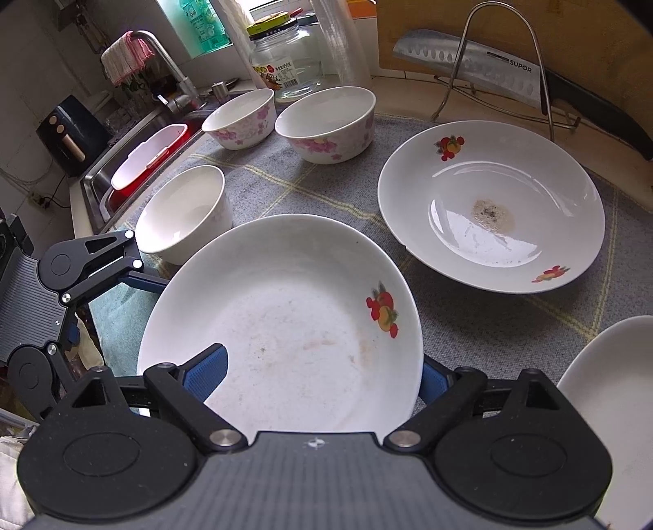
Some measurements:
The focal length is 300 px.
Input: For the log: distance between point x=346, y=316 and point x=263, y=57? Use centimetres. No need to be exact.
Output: ~44 centimetres
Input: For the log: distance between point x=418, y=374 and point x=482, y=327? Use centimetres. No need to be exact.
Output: ~9 centimetres
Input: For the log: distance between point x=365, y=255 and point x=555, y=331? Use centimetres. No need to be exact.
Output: ~14 centimetres
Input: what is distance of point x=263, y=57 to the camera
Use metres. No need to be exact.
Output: Depth: 0.38 metres.
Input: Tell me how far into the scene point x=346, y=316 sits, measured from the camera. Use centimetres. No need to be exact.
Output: Close to 16 centimetres.
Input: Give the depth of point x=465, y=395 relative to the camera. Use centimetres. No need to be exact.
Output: Its depth is about 7 centimetres.
